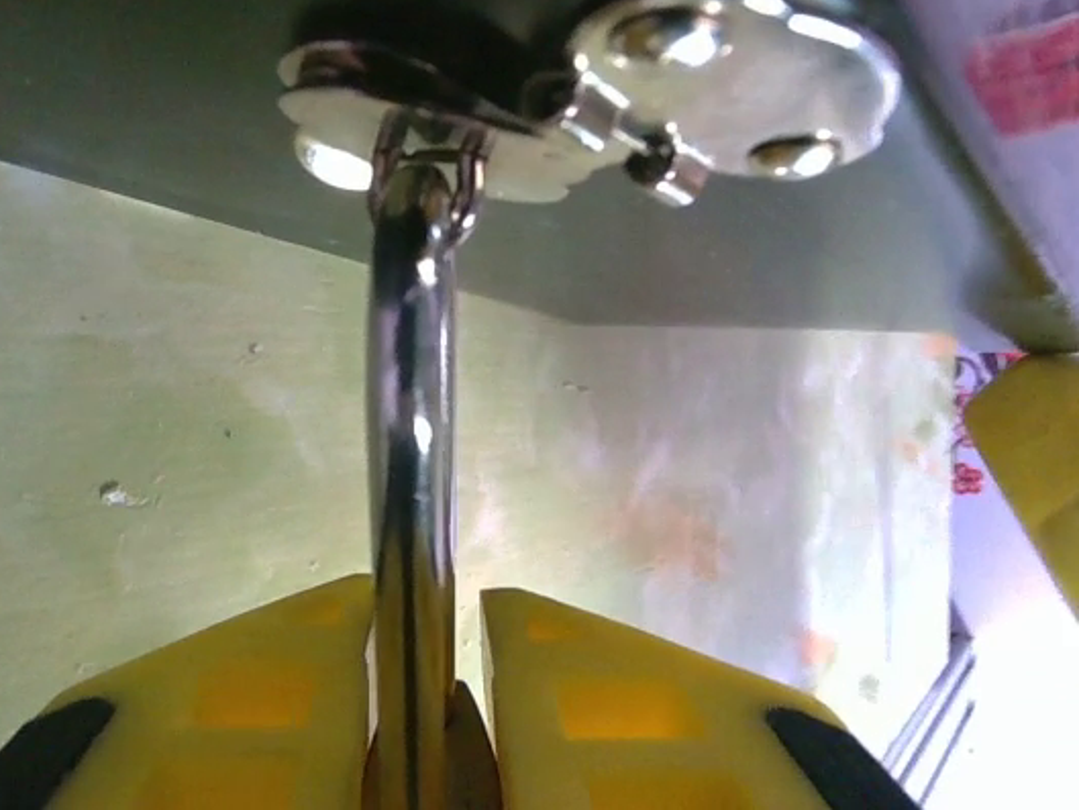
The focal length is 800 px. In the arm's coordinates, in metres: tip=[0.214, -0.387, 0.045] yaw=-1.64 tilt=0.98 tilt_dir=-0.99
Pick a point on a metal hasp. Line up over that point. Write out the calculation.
Metal hasp: at (423, 213)
Where the gripper would land: (278, 528)
Gap right in the picture ≈ -0.030 m, ignoring height (the point only appears right of the landing spot because of the viewpoint)
Gap up in the picture ≈ 0.037 m
Picture right, in the arm's axes = (cos(yaw), sin(yaw)) = (cos(-1.64), sin(-1.64)) = (-0.069, -0.998)
Picture up, in the arm's axes = (-sin(yaw), cos(yaw)) = (0.998, -0.069)
Move = gap right × picture right + gap up × picture up = -0.030 × (-0.069, -0.998) + 0.037 × (0.998, -0.069) = (0.039, 0.027) m
New position = tip + move = (0.214, -0.387) + (0.039, 0.027) = (0.253, -0.360) m
Length of the move = √(0.039² + 0.027²) = 0.047 m
Already lined up (within 0.02 m)? 0.047 ≥ 0.02, so no
